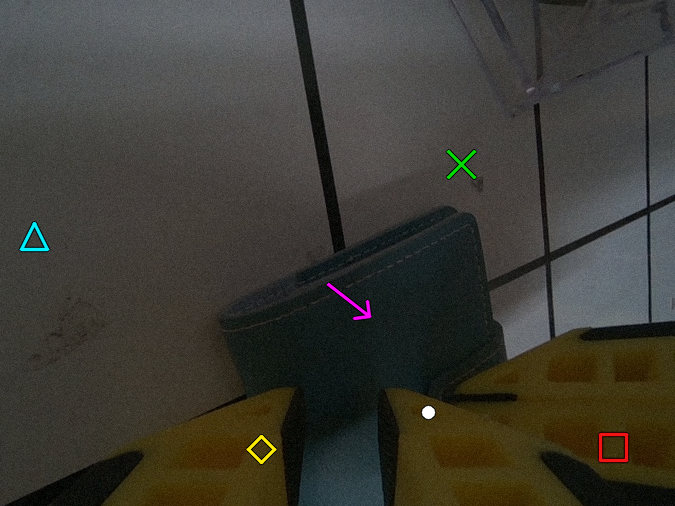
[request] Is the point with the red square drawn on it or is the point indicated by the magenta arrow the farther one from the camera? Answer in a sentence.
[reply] The point indicated by the magenta arrow sits farther back.
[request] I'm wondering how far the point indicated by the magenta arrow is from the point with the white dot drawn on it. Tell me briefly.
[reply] Looks like 28 mm.
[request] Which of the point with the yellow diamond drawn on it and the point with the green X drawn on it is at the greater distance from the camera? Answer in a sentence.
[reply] The point with the green X drawn on it is farther.
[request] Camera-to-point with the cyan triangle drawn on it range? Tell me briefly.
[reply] About 76 mm from the camera.
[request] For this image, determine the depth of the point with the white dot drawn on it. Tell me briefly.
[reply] 78 mm.
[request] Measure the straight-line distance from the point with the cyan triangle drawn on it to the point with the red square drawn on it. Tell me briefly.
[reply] My estimate is 112 mm.
